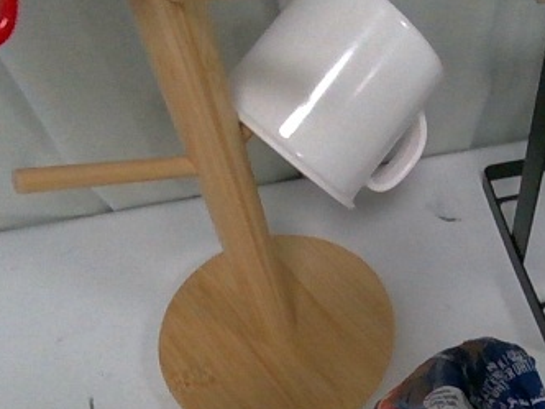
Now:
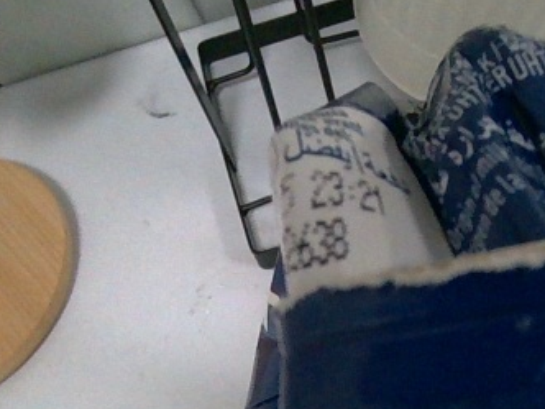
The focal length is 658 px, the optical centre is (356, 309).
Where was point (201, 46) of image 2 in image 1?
[487, 169]
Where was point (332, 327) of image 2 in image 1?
moved
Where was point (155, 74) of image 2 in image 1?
[438, 184]
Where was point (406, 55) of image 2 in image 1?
out of view
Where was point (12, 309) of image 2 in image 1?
[355, 365]
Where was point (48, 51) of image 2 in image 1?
hidden
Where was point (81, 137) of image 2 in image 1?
[382, 228]
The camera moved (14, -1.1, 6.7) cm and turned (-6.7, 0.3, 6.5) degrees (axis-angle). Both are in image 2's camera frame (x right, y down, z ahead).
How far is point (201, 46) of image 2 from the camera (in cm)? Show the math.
In image 1: (487, 169)
Lens distortion: small
Corrected for the turn = (487, 169) rotated by (6.7, -0.3, -6.5) degrees = (466, 72)
Shift in x = 466 − 201 = 265 px
Pixels from centre = 466 − 356 = 110 px
Depth = (focal length × move right − pixels from centre × move ahead) ÷ shift = (658 × 14 − 110 × 6.7) ÷ 265 = (9212 − 737) ÷ 265 = 8475 ÷ 265 = 32.0 cm
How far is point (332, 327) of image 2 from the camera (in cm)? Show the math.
In image 1: it moved, so can't triangulate
Estimated depth ≈ 4.8 cm
